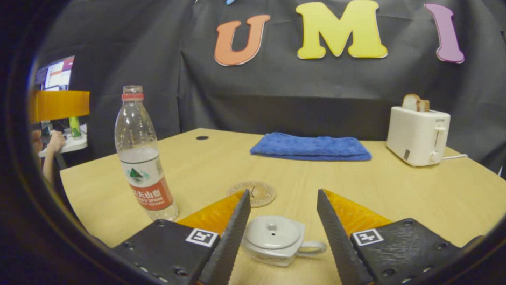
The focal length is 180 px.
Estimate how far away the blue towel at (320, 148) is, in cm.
58.7
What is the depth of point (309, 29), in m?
0.627
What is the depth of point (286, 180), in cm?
37.8
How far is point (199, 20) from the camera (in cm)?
74.0
